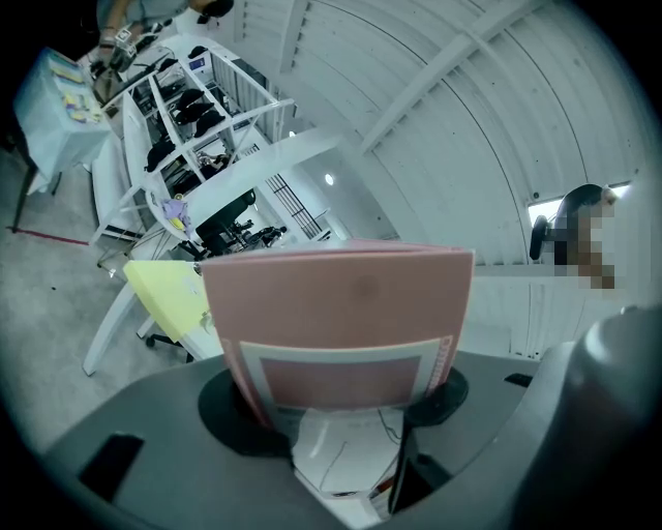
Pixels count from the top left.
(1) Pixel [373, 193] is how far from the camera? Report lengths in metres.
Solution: 1.91 m
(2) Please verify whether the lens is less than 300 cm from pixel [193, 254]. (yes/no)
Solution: yes
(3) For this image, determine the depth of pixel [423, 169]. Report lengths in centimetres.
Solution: 141 cm
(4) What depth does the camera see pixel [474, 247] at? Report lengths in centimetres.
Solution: 148 cm
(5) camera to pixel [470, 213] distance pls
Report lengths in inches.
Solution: 51 in
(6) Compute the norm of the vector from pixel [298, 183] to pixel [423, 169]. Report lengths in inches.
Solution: 255 in
